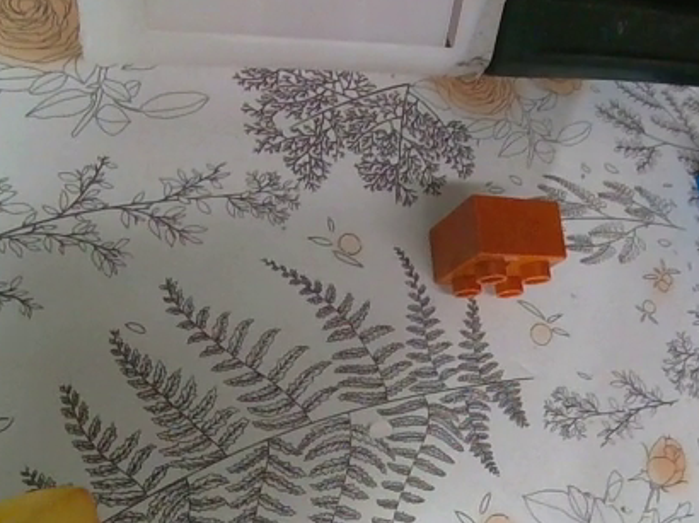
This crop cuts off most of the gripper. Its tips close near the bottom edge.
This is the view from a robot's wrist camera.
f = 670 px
[request] Are the gripper and the orange lego at (503, 244) aligned to within 11 mm?
[reply] no
[request] What distance is the floral table cover at (150, 292) from the robot's fingertips?
[reply] around 120 mm
[request] Along the gripper's pointing direction, would the orange lego at (503, 244) lie beyond a 80 mm advance?
[reply] yes
